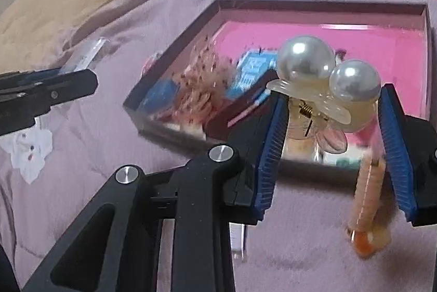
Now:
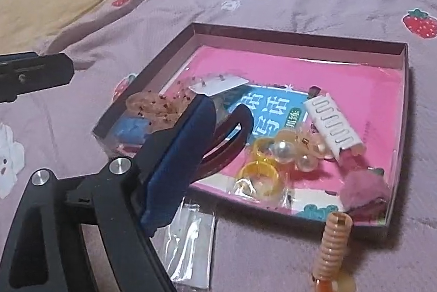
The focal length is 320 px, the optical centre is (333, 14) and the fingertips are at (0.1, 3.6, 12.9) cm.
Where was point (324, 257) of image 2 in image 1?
[358, 209]
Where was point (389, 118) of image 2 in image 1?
[414, 73]
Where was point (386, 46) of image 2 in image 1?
[407, 7]
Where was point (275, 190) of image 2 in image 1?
[306, 146]
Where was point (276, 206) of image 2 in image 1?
[307, 161]
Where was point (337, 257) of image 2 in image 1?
[371, 209]
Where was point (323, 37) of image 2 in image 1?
[346, 3]
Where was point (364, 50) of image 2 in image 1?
[386, 12]
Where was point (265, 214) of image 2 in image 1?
[297, 169]
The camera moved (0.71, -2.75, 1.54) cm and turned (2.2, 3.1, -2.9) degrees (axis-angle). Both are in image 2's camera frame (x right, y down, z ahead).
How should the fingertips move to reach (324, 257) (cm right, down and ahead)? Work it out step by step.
Match in image 1: (358, 209)
Lens distortion: too large to triangulate
Estimated depth ≈ 17.2 cm
Right of the camera ≈ -0.6 cm
Down from the camera ≈ 16.6 cm
Offset = (right, down, depth) − fingertips = (-0.6, 16.6, 17.2) − (0.1, 3.6, 12.9) = (-0.7, 13.0, 4.3) cm
Would closing now pinch that exact spot? no
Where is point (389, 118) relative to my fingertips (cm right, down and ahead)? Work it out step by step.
Match in image 1: (414, 73)
Lens distortion: too large to triangulate
Estimated depth ≈ 31.8 cm
Right of the camera ≈ 5.8 cm
Down from the camera ≈ 10.9 cm
Offset = (right, down, depth) − fingertips = (5.8, 10.9, 31.8) − (0.1, 3.6, 12.9) = (5.7, 7.3, 18.9) cm
Would closing now pinch that exact spot? no
